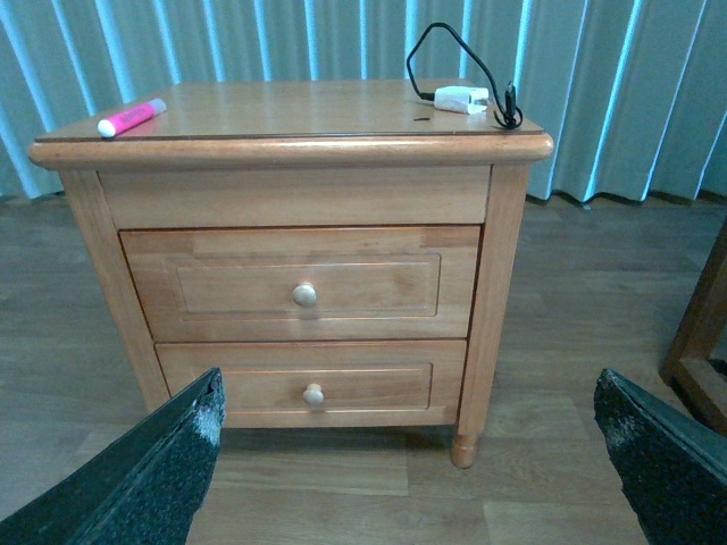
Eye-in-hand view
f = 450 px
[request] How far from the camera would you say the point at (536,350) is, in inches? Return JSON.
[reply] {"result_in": 34.9}
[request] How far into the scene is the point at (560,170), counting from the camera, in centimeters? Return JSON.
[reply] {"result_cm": 148.6}
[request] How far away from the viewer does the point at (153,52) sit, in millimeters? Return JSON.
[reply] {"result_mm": 1353}
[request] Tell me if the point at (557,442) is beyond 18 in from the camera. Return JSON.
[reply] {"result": true}
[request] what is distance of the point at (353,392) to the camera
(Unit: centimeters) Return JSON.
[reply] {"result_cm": 57.3}
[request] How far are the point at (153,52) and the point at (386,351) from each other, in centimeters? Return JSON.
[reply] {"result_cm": 130.2}
